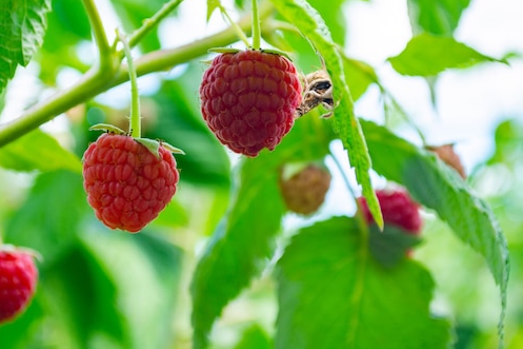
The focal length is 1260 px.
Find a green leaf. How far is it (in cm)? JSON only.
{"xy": [442, 197], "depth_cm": 29.4}
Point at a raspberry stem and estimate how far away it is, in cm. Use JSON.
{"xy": [133, 90], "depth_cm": 25.1}
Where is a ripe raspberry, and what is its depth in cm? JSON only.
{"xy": [249, 99], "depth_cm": 24.6}
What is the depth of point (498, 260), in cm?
27.0
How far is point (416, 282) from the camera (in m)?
0.33
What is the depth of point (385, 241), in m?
0.34
